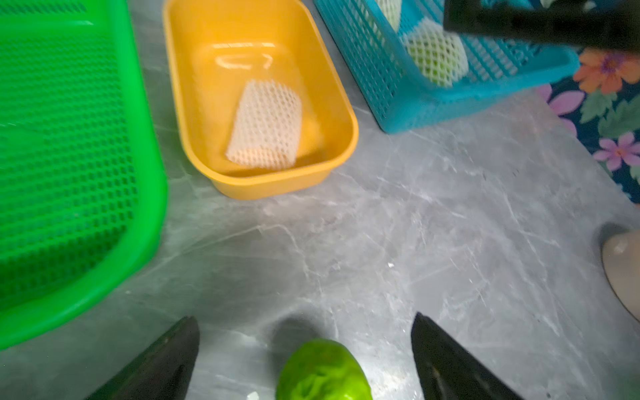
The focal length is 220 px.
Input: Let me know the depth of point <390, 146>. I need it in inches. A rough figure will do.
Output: approx. 12 in
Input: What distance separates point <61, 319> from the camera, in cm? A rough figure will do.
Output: approx. 11 cm
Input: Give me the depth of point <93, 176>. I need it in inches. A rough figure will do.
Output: approx. 9 in
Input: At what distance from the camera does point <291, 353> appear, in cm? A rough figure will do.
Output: approx. 20 cm
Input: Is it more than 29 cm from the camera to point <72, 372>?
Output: no
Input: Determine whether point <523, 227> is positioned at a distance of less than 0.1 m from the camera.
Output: no
